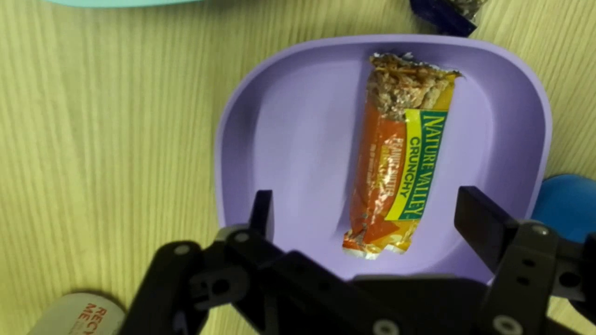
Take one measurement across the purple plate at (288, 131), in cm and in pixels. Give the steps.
Physical size: about 18.7 cm
Opposite edges: (214, 152), (545, 160)
Size in pixels = sqrt((545 - 214)^2 + (160 - 152)^2) = 331 px
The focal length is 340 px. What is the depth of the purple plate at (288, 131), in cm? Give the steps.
Depth = focal length * physical size / size in pixels = 340 * 18.7 / 331 = 19.2 cm
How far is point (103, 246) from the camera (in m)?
0.239
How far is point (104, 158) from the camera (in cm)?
21.2
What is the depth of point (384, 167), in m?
0.197
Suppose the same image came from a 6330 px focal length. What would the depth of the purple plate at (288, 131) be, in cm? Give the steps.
Depth = focal length * physical size / size in pixels = 6330 * 18.7 / 331 = 357.6 cm
